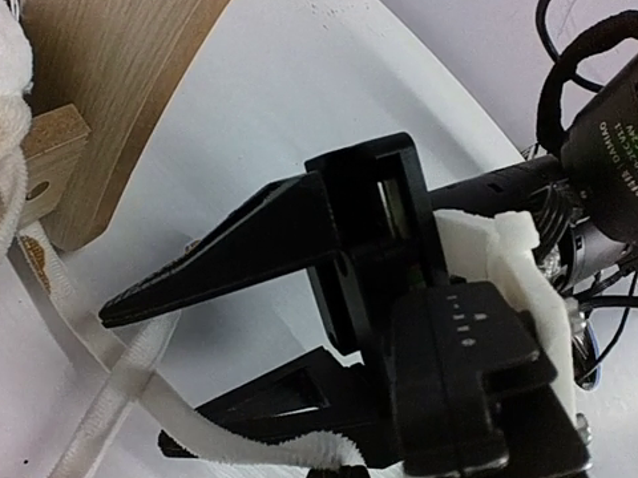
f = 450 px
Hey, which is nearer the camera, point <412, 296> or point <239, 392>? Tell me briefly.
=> Closer: point <412, 296>
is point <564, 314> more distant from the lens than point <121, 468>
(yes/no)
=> no
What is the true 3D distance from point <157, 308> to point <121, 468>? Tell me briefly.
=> approx 7.9 centimeters
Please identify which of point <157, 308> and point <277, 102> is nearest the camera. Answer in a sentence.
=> It's point <157, 308>.
